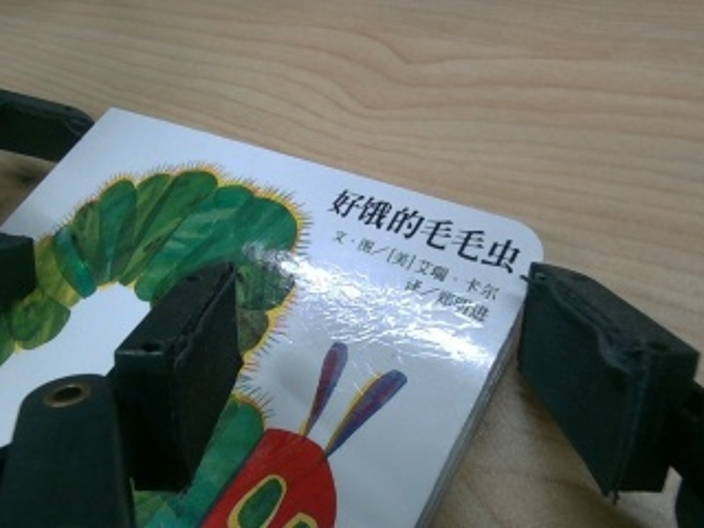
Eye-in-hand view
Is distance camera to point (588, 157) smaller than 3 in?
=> no
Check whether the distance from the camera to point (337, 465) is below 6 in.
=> yes
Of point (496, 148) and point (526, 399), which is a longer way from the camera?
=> Of point (496, 148) and point (526, 399), the more distant from the viewpoint is point (496, 148).
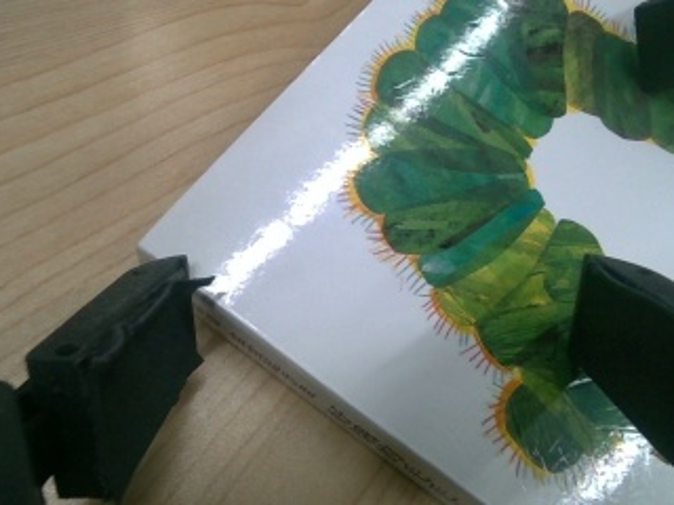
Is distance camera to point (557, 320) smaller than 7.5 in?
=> yes
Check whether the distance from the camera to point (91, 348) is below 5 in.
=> yes
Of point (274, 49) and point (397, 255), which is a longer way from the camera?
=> Of point (274, 49) and point (397, 255), the more distant from the viewpoint is point (274, 49).
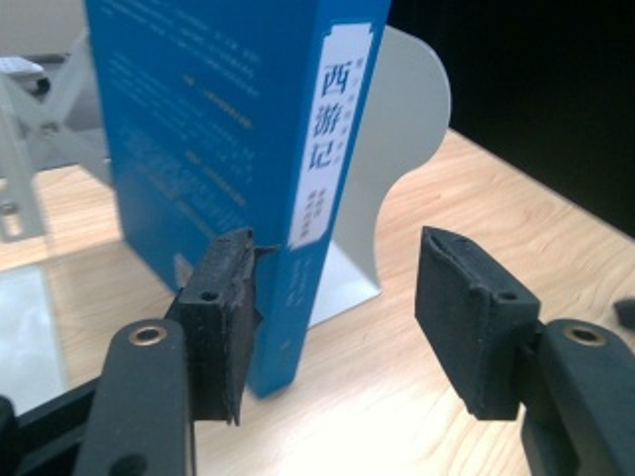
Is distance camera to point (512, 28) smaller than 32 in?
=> no
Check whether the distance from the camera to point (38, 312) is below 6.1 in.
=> no
